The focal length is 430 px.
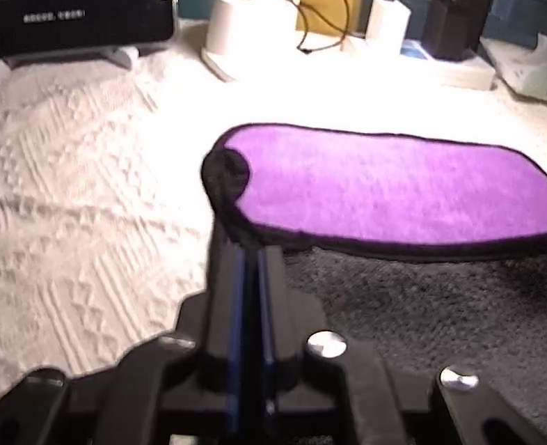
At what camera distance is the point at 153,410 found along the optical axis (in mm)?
63

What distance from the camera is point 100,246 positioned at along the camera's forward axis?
8.83 inches

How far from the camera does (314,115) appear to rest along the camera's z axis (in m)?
0.359

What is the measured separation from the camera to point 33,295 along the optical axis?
0.628 feet

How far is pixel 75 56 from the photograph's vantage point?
0.371 meters

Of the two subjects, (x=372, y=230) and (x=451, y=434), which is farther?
(x=372, y=230)

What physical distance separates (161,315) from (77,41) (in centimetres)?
29.6

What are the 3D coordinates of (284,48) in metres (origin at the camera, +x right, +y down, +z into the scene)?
(0.013, -0.179, 0.417)

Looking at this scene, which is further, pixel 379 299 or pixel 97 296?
pixel 97 296

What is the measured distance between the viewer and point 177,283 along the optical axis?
0.219 meters

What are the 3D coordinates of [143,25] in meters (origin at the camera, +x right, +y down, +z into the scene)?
(-0.129, -0.193, 0.377)

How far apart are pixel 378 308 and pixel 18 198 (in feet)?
0.703

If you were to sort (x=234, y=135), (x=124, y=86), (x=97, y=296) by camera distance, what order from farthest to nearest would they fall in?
(x=124, y=86), (x=234, y=135), (x=97, y=296)

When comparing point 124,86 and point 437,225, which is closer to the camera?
point 437,225

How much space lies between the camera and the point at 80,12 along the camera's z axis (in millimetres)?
345

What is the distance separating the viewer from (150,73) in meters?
0.367

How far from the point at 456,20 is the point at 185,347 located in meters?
0.476

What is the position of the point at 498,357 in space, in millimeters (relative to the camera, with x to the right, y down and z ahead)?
(81, 52, 135)

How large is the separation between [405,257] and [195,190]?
152 mm

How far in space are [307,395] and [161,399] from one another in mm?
26

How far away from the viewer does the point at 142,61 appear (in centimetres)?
38.2

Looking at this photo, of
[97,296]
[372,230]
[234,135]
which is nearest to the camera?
[97,296]

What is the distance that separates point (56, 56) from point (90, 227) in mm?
241
